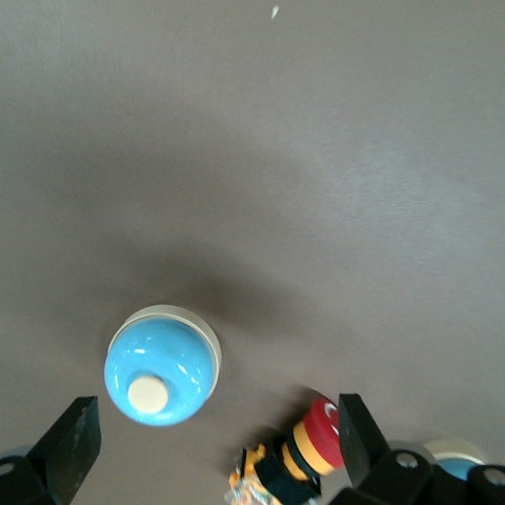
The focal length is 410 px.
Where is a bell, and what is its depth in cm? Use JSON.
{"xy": [162, 365], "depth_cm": 20.2}
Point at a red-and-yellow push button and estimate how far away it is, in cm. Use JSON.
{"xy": [311, 447], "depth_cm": 21.5}
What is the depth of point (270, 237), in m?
0.223
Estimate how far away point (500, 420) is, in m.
0.240
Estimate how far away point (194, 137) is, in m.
0.214
